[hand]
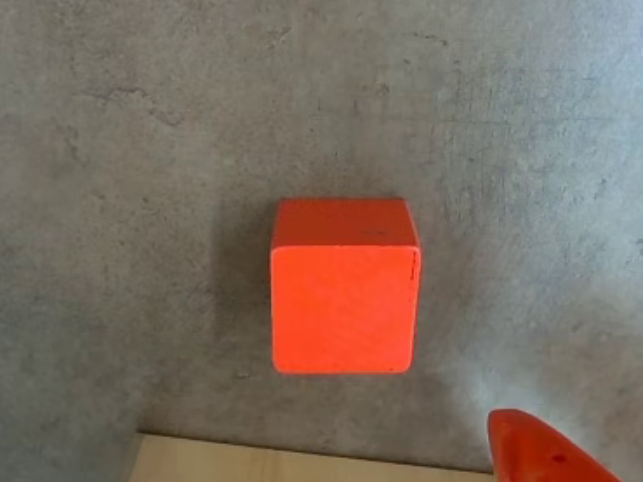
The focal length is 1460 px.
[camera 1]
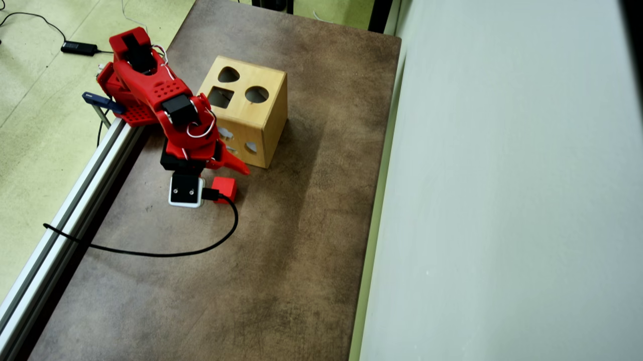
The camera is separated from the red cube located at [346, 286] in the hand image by 25.4 centimetres.
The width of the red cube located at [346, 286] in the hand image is 2.7 centimetres.
